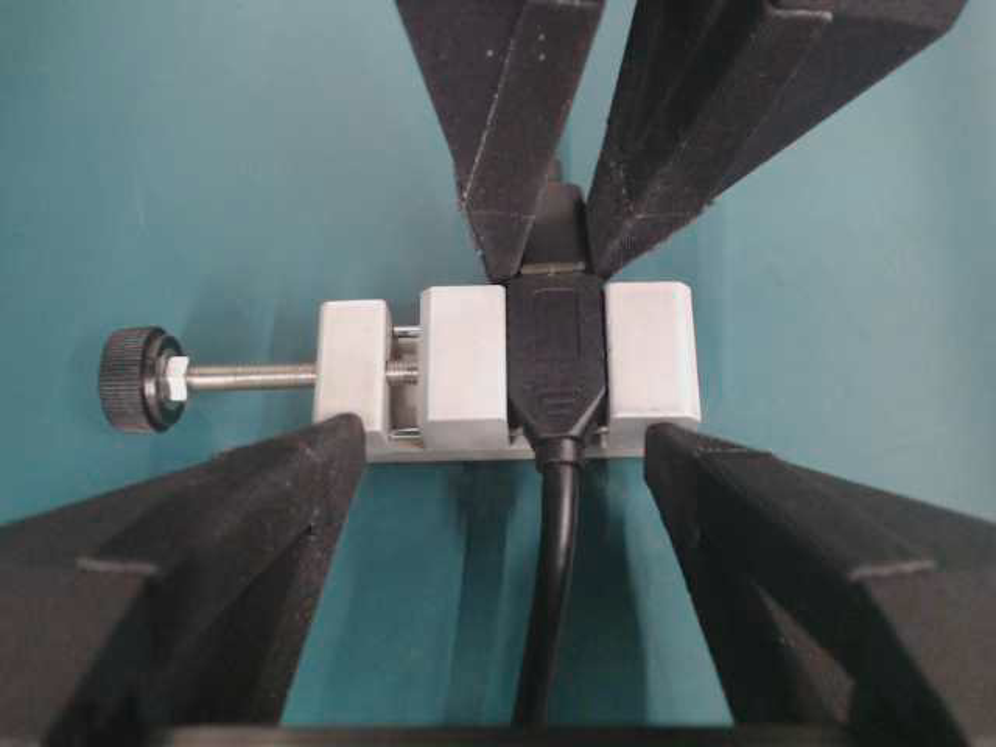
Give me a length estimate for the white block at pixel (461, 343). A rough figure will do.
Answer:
3cm
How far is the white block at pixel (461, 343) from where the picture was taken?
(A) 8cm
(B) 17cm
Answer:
B
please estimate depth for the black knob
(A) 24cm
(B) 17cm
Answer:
B
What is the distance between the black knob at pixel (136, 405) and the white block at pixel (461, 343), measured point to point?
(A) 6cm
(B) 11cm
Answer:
A
